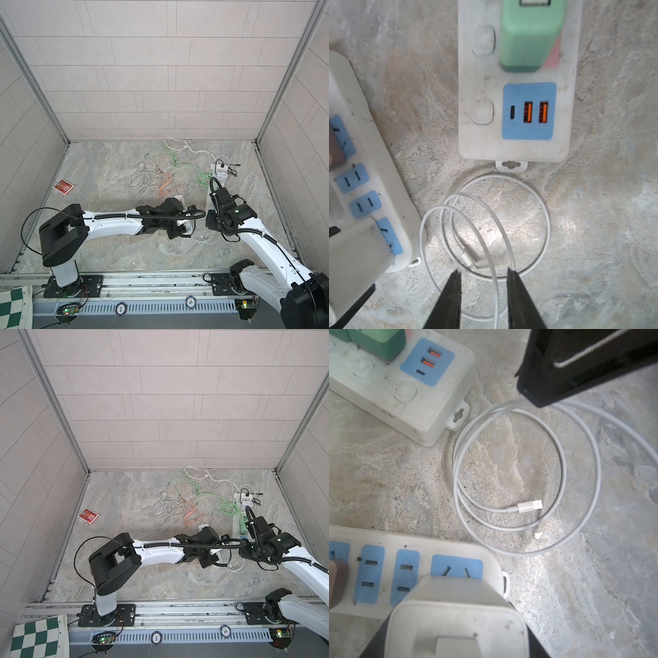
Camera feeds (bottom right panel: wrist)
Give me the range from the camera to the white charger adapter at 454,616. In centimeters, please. 6.0 centimeters
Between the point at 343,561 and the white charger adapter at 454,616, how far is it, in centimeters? 11.0 centimeters
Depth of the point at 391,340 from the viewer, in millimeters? 126 millimeters
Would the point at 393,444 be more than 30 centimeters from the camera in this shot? No
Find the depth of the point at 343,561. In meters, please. 0.113 meters
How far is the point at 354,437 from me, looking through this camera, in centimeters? 14.5 centimeters
